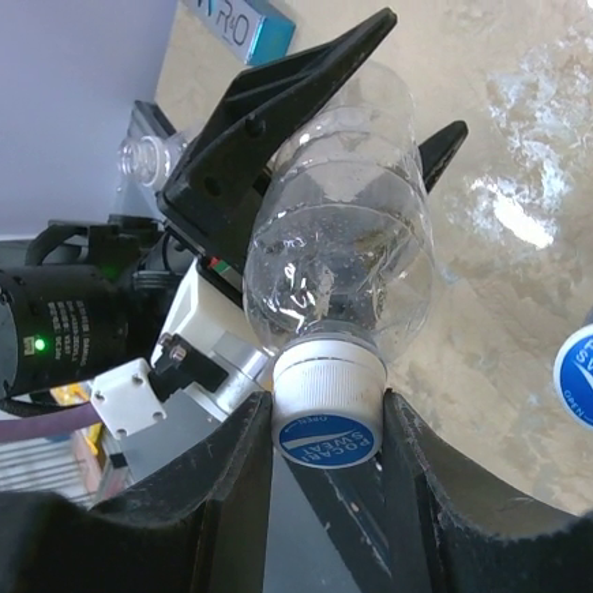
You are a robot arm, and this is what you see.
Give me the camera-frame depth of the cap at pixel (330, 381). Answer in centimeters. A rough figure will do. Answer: Maybe 13 centimeters.
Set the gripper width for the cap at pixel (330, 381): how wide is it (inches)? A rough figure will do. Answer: About 1 inch.
